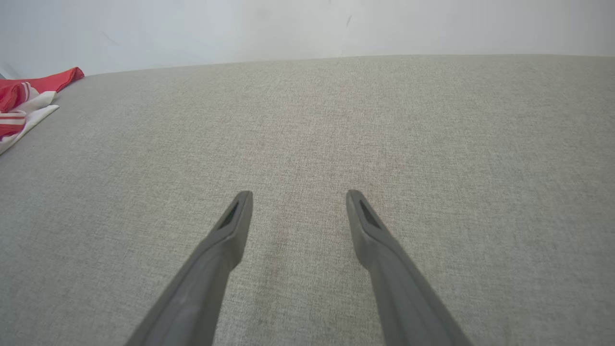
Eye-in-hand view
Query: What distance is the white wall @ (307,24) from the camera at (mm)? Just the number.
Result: 438
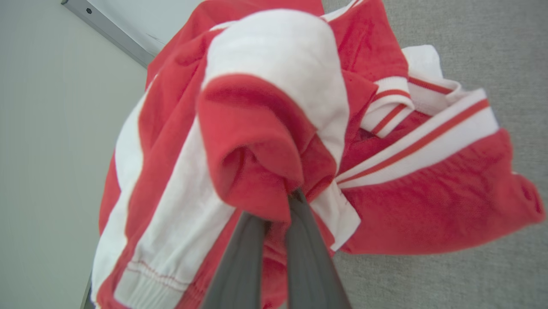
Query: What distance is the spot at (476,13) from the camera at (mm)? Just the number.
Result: 129
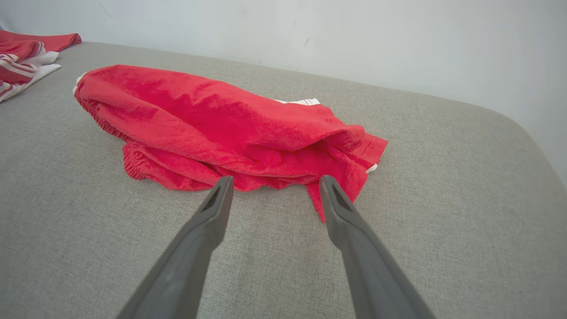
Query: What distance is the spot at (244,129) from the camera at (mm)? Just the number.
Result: 197
